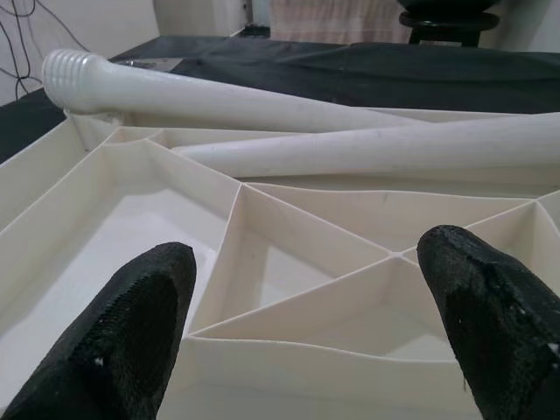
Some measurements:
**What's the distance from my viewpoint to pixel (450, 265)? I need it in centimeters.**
I'd say 8 cm.

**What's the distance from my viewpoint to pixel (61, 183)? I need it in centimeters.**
I'd say 23 cm.

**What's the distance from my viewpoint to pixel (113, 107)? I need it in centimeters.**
I'd say 29 cm.

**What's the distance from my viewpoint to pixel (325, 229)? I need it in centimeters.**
I'd say 19 cm.

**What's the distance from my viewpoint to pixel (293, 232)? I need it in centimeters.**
I'd say 21 cm.

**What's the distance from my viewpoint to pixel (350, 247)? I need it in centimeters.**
I'd say 18 cm.

